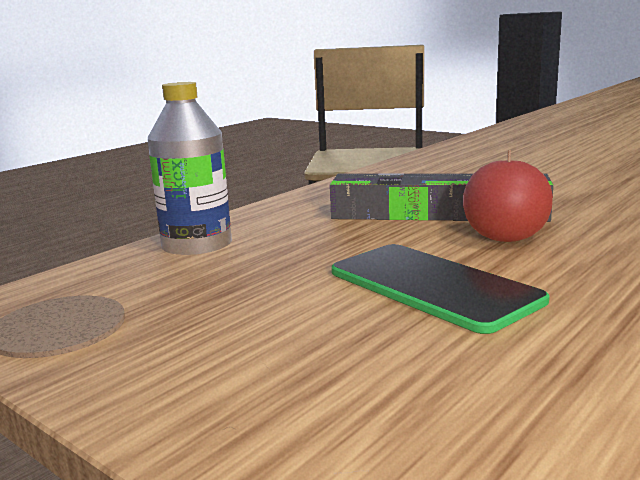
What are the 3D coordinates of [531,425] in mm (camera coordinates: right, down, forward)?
(106, 93, 337)

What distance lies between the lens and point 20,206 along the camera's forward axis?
3.89 metres

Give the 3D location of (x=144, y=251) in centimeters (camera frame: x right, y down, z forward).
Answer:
(-16.3, 1.1, 62.1)

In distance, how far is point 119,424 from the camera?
0.35 metres

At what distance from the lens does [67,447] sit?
0.34 metres

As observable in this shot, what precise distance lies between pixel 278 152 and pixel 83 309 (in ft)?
15.17

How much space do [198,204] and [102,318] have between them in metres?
0.15

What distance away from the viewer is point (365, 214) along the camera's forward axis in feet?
2.23

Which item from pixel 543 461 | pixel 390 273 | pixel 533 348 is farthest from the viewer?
pixel 390 273

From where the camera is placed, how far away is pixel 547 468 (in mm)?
305

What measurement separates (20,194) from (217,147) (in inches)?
157.24

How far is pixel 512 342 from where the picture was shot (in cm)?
42.0

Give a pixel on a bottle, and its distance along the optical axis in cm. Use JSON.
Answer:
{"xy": [188, 175], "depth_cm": 58.3}

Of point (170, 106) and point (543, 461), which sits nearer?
point (543, 461)

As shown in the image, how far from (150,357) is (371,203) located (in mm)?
318

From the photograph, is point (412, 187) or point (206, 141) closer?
point (206, 141)

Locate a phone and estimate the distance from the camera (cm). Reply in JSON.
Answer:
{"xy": [442, 287], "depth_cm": 48.7}

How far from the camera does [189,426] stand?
350 mm

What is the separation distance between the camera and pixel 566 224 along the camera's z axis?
63.8cm
